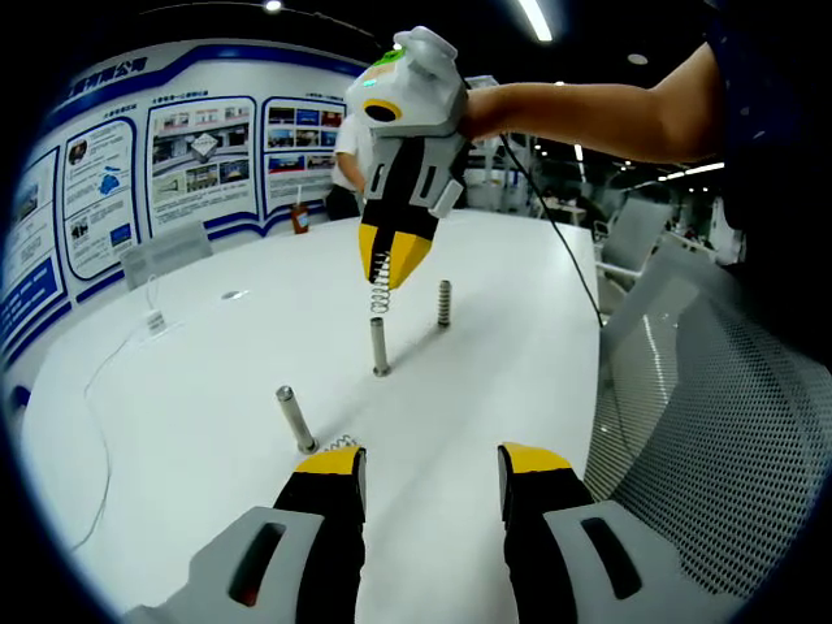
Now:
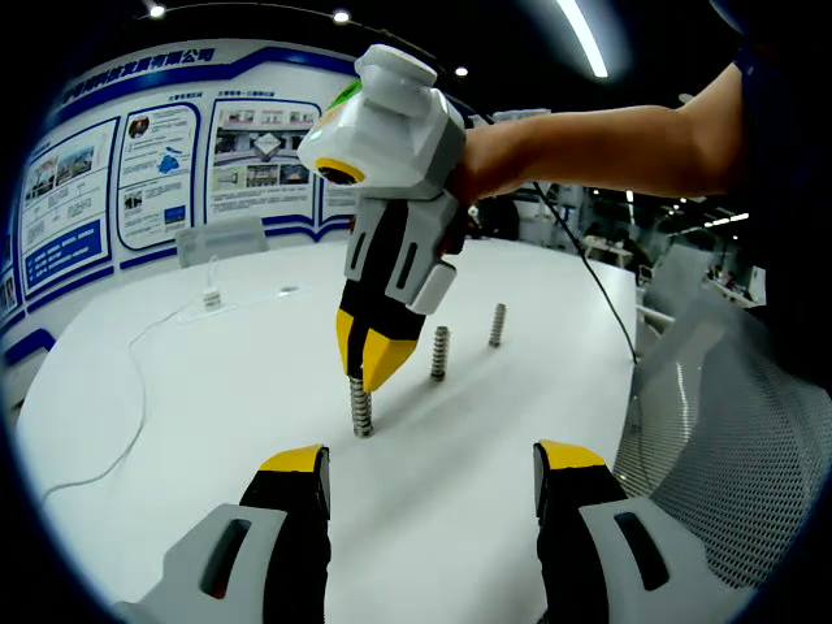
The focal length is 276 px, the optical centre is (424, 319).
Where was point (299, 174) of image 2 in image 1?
[239, 170]
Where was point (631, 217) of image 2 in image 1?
[582, 175]
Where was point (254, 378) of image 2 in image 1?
[203, 400]
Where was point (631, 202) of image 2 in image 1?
[581, 160]
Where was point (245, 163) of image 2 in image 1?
[183, 168]
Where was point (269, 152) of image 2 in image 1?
[207, 153]
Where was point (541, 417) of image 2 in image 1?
[506, 399]
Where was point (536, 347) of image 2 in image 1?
[493, 319]
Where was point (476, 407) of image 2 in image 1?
[433, 397]
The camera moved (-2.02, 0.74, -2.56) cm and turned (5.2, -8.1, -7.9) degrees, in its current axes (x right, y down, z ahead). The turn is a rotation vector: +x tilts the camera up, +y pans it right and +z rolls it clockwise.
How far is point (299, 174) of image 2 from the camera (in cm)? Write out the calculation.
Same point in image 1: (239, 170)
Lens distortion: too large to triangulate
Estimated depth ≈ 189.3 cm
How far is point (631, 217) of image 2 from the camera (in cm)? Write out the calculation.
Same point in image 1: (582, 175)
Lens distortion: too large to triangulate
Estimated depth ≈ 345.5 cm
